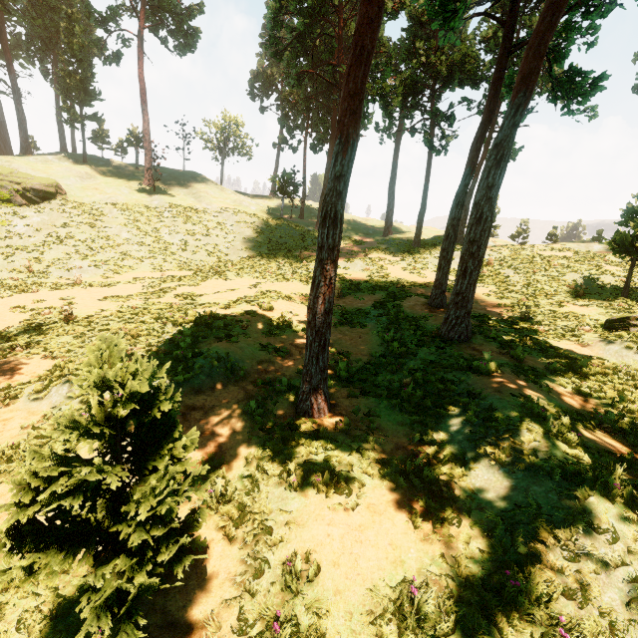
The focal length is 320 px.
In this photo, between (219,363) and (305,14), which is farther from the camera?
(305,14)

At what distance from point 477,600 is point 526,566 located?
80cm

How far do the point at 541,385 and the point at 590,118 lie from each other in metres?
12.4

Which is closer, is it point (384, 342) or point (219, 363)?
point (219, 363)

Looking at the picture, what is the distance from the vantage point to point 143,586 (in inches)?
107

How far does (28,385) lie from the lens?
32.4 ft

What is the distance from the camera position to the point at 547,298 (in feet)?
58.8

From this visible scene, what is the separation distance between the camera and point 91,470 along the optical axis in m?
2.81

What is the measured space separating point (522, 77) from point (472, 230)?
447 centimetres

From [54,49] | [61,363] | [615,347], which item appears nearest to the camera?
[61,363]

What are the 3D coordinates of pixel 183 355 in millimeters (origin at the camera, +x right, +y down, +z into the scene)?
(-4224, 1138, 9977)

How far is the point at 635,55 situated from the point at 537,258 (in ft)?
86.6

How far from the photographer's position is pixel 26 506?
2.74m

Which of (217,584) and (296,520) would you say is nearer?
(217,584)

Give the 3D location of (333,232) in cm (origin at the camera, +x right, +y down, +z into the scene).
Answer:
(31, -184, 680)

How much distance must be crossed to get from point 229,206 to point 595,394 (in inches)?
1468

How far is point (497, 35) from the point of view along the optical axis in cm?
2462

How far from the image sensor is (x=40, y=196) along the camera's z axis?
29.2m

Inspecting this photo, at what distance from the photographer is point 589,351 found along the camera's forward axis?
12.3 m

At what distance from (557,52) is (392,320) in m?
11.7

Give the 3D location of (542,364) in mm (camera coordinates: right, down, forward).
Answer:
(7432, 1506, 10594)

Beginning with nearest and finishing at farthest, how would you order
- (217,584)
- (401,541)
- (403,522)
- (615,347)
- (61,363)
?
(217,584) < (401,541) < (403,522) < (61,363) < (615,347)

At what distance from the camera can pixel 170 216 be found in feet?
105
